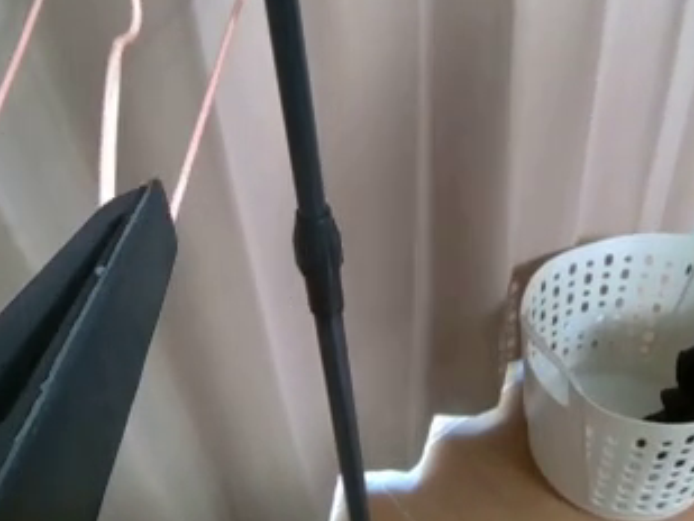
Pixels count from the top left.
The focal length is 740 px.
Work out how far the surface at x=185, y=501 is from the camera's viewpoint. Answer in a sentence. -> The surface at x=185, y=501 sits 90.9 cm from the camera.
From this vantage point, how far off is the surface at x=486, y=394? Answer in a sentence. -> In this image, the depth of the surface at x=486, y=394 is roughly 130.0 cm.
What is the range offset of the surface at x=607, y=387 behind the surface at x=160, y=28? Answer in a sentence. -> Depth-wise, the surface at x=607, y=387 exceeds the surface at x=160, y=28 by 77.9 cm.
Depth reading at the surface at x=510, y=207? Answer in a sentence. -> The surface at x=510, y=207 appears at a camera distance of 101.3 cm.
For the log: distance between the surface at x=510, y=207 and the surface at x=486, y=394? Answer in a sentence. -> The vector from the surface at x=510, y=207 to the surface at x=486, y=394 has a length of 42.3 cm.
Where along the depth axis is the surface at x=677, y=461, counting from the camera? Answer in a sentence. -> Looking through the camera, the surface at x=677, y=461 is about 103.7 cm away.
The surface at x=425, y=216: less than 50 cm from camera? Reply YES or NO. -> NO
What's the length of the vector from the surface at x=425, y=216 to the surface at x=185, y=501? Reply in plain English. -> Straight-line distance, the surface at x=425, y=216 to the surface at x=185, y=501: 45.4 cm.
